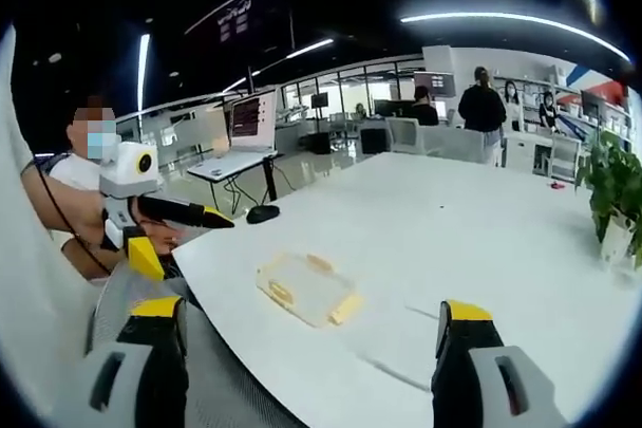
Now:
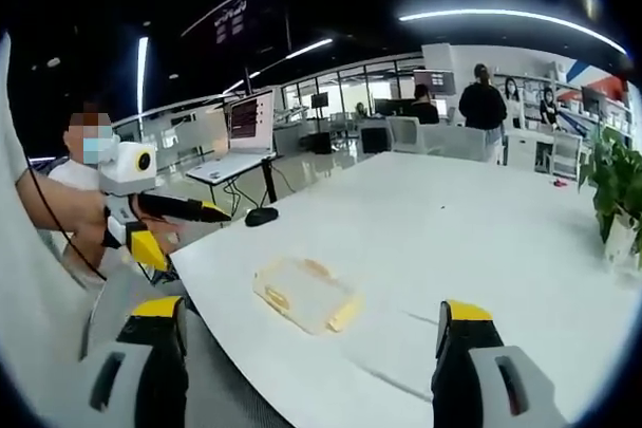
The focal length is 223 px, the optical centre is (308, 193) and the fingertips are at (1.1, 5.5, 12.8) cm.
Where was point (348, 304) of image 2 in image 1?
[350, 297]
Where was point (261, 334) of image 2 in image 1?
[264, 328]
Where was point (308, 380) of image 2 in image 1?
[312, 373]
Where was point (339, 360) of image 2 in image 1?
[341, 352]
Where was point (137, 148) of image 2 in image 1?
[138, 149]
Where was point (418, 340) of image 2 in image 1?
[418, 333]
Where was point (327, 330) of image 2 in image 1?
[329, 323]
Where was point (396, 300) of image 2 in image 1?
[396, 295]
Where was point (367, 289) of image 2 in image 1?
[367, 285]
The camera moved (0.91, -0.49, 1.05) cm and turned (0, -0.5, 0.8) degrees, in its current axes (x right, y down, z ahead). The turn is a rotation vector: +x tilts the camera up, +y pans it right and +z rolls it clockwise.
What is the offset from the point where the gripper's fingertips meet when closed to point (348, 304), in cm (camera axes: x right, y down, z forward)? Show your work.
In image 1: (350, 297)
Lens distortion: small
With the camera's turn undone = (350, 297) rotated by (0, 0.5, -0.8) degrees = (353, 297)
Parallax in y = 297 - 304 = -7 px, too small to triangulate
Depth by eye ≈ 31.3 cm
Right of the camera ≈ 6.3 cm
Down from the camera ≈ 17.3 cm
Offset = (right, down, depth) - fingertips = (6.3, 17.3, 31.3) - (1.1, 5.5, 12.8) = (5.2, 11.8, 18.5) cm
Would the fingertips close on that exact spot? no
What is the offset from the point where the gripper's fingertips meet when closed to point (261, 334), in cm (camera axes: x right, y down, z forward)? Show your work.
In image 1: (264, 328)
Lens distortion: too large to triangulate
Depth by eye ≈ 27.6 cm
Right of the camera ≈ -7.0 cm
Down from the camera ≈ 20.9 cm
Offset = (right, down, depth) - fingertips = (-7.0, 20.9, 27.6) - (1.1, 5.5, 12.8) = (-8.1, 15.4, 14.8) cm
Would the fingertips close on that exact spot? no
